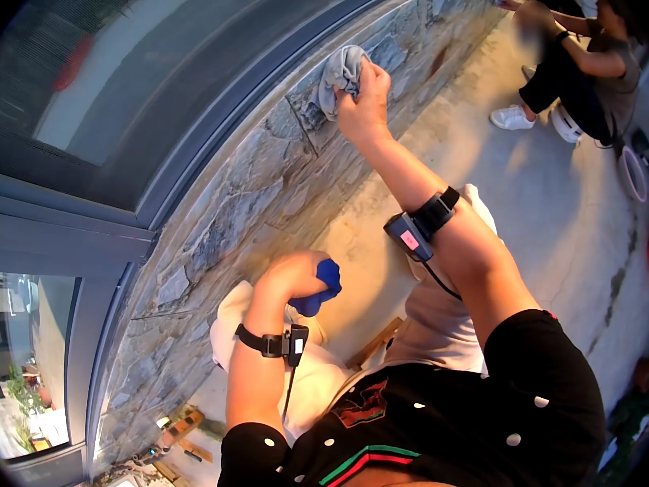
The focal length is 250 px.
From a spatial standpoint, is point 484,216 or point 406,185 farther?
point 484,216

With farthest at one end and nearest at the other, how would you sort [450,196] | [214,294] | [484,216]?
[214,294] > [484,216] > [450,196]

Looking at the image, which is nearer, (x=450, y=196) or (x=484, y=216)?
(x=450, y=196)

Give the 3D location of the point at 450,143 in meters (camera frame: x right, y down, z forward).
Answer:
(0.472, -0.375, 0.801)

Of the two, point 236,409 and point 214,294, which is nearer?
point 236,409

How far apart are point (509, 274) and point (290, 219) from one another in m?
0.449

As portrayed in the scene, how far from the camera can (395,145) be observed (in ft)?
0.930

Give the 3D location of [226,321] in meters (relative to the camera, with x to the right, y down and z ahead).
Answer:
(-0.172, 0.136, 0.402)

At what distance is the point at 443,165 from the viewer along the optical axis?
80.2cm

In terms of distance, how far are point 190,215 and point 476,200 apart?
41.6 cm

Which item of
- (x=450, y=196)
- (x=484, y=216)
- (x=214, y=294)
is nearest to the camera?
(x=450, y=196)

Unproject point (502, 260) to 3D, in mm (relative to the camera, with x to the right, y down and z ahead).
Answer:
(221, 20, 252)

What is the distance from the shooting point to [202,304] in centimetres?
46.2

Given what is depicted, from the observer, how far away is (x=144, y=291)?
288 mm

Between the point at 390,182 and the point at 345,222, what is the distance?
52.7cm

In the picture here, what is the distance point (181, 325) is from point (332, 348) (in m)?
0.519

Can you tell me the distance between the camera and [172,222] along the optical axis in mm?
285

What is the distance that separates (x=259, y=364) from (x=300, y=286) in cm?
13.9

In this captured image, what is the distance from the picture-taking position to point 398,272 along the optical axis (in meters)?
0.811

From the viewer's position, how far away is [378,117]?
0.923 ft

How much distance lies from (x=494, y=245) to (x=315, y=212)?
465 millimetres

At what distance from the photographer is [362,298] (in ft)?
2.674

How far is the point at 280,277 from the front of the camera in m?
0.377
